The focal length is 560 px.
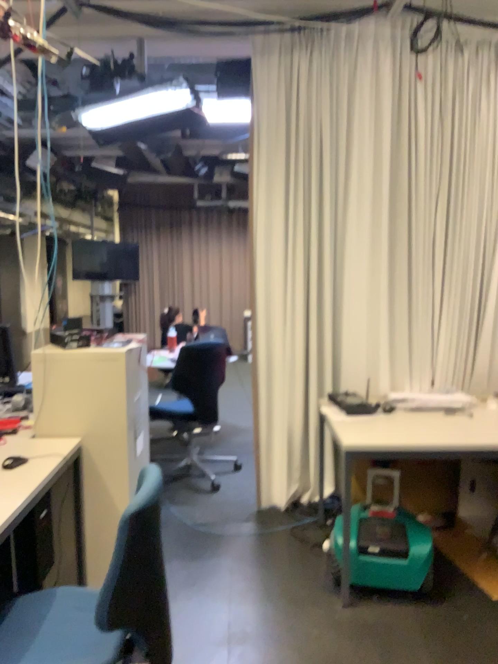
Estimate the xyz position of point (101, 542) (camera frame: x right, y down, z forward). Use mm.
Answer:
(-702, 1000, 2627)

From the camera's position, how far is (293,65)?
3111mm

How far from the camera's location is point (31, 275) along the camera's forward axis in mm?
2471

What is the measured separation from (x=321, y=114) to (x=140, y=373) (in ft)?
5.79

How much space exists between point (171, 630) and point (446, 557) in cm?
146

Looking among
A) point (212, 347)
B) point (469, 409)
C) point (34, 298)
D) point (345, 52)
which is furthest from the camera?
point (212, 347)

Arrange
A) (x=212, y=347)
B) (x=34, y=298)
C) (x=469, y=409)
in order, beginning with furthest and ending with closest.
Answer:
(x=212, y=347) → (x=469, y=409) → (x=34, y=298)

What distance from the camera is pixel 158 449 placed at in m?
4.46

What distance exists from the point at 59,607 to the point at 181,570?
107 centimetres

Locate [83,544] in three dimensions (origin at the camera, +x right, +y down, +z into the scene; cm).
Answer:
(-78, 100, 259)

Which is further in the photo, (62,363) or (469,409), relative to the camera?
(469,409)

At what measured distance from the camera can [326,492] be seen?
11.2 feet

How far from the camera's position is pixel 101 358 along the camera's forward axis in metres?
2.49

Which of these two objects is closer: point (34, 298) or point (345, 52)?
point (34, 298)

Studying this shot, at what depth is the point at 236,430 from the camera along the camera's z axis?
4.89 metres

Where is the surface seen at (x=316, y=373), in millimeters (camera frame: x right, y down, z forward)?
(398, 260, 3336)

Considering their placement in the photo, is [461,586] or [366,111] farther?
[366,111]

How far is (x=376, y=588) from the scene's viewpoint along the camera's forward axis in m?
2.51

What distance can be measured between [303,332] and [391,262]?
66 cm

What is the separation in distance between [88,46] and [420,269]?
223 centimetres

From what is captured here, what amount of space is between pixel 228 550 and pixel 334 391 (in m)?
1.09

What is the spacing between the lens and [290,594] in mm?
2521

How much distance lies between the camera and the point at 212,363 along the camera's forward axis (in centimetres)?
381
